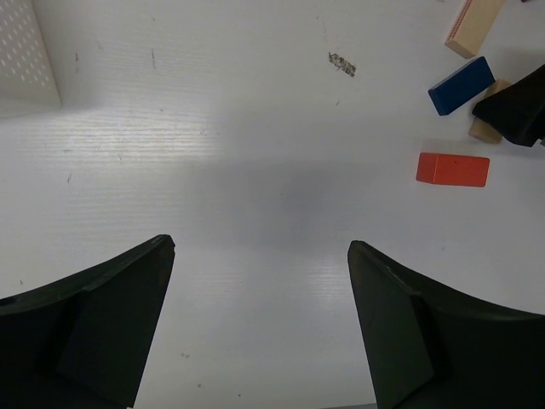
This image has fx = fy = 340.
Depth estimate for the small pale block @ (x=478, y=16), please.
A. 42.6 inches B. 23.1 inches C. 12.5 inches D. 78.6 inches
C

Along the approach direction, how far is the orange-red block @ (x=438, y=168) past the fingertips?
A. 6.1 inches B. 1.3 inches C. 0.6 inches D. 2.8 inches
A

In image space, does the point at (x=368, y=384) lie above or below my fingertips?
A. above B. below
B

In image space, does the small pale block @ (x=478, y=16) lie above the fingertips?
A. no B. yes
B

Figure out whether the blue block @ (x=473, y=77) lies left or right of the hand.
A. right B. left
A

